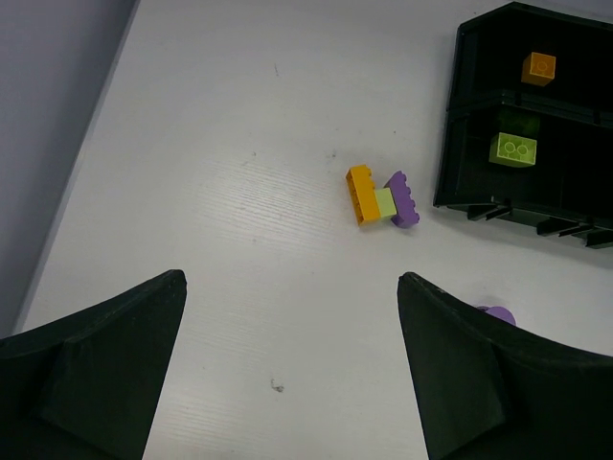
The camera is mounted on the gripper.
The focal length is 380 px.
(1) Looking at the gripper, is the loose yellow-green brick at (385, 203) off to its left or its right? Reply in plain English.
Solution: right
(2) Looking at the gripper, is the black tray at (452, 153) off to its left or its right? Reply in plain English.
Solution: right
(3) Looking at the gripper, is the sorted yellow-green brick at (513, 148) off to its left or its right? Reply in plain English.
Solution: right
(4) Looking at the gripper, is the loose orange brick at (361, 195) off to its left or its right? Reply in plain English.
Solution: right
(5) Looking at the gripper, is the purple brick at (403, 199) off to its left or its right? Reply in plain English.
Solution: right
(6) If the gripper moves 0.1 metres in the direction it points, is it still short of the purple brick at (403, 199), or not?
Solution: Yes
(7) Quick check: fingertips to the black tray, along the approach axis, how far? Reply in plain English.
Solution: Roughly 0.261 metres ahead of the tips.
